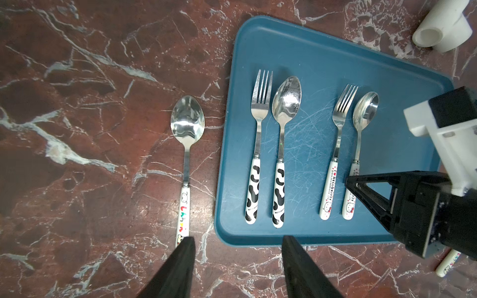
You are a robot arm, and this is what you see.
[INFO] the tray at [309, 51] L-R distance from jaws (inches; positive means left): -4
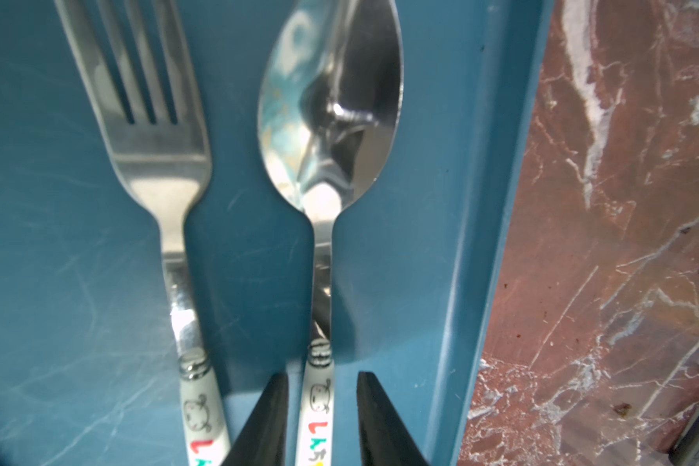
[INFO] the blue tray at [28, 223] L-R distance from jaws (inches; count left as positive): +3
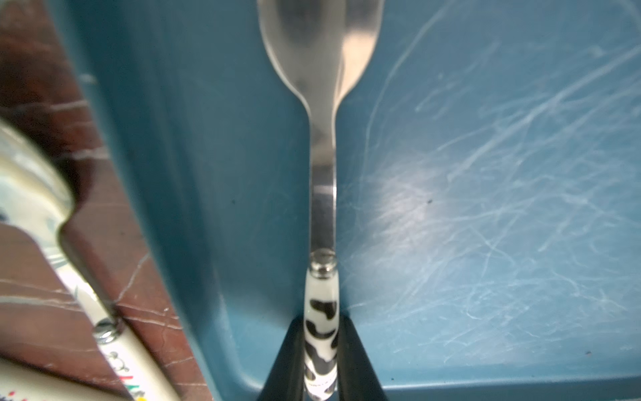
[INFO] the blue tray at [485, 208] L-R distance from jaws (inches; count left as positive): -2
